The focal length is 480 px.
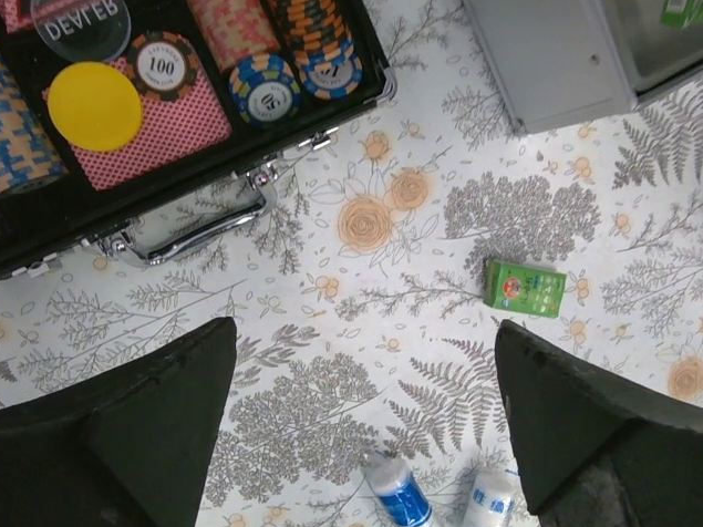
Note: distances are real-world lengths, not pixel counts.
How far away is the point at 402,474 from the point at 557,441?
0.276m

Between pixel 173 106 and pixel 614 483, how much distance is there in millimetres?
295

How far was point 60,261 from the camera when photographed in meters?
0.298

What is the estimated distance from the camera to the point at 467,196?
13.94 inches

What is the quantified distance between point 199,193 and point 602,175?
30.6 centimetres

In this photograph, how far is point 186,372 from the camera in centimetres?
11.1

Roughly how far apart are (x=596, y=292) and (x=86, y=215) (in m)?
0.373

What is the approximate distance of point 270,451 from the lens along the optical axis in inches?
14.03

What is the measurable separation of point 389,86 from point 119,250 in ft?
0.634

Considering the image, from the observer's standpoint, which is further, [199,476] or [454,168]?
[454,168]

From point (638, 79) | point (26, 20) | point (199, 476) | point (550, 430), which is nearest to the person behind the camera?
point (550, 430)

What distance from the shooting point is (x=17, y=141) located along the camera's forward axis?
0.260 meters

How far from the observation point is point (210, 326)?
0.437 ft

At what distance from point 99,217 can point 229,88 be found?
4.23 inches

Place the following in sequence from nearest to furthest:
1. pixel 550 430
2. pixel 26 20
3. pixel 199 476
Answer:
pixel 550 430
pixel 199 476
pixel 26 20

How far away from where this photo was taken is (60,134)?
0.283 meters

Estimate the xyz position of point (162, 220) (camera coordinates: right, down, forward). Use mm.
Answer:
(-126, -28, 321)

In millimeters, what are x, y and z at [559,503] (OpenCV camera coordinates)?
(43, 50, 96)

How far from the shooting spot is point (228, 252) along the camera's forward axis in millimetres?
331

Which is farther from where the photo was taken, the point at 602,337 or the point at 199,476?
the point at 602,337

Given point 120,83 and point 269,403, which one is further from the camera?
point 269,403

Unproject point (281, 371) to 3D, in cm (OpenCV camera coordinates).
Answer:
(-5.1, 7.9, 34.9)

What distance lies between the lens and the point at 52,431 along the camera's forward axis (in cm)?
6.6
